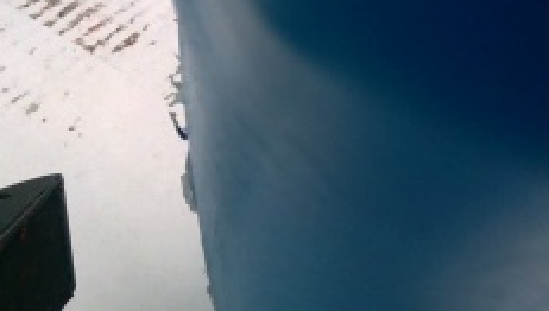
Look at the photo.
> If you measured from the camera, would the surface at (27, 226) or the surface at (79, 46) be closer? Tell me briefly.
The surface at (27, 226) is nearer.
> Which one is more in the foreground, the surface at (134, 13) or the surface at (134, 138)? Tell me briefly.
The surface at (134, 138) is in front.
> How far is the surface at (174, 179) from me, looking through this camera (cm)? Tell me briefly.
Its depth is about 18.9 centimeters.
> Compute the depth of the surface at (36, 84) in camera coordinates. [cm] Tell me briefly.
22.3 centimeters or so.
> What distance is the surface at (79, 89) from the camera at (cm)? Tell me briefly.
Its depth is about 22.1 centimeters.
